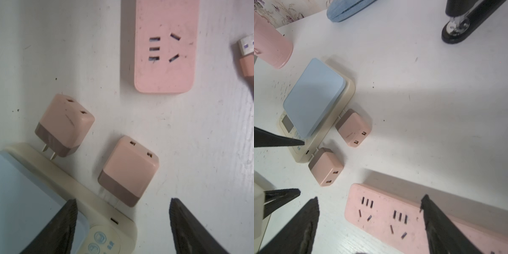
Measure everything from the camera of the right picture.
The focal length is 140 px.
Is the electronic scale @ column 315, row 99 sitting left or right of the fingertips?
A: left
B: right
=> A
I need the approach-axis distance from the fingertips to the power strip @ column 382, row 218.
A: 0.040 metres
B: 0.083 metres
C: 0.058 metres
D: 0.028 metres
=> A
How far ahead of your fingertips is the electronic scale @ column 315, row 99, counting only the way the gripper faces?
A: 0.382 metres
B: 0.198 metres
=> B
How far sideways must you move the gripper to be aligned with the power strip @ column 382, row 218?
=> right: 0.016 metres
What's the end-effector-frame vertical offset between the gripper's line and the power strip @ column 382, row 218?
A: up: 0.074 metres
B: down: 0.074 metres
=> B
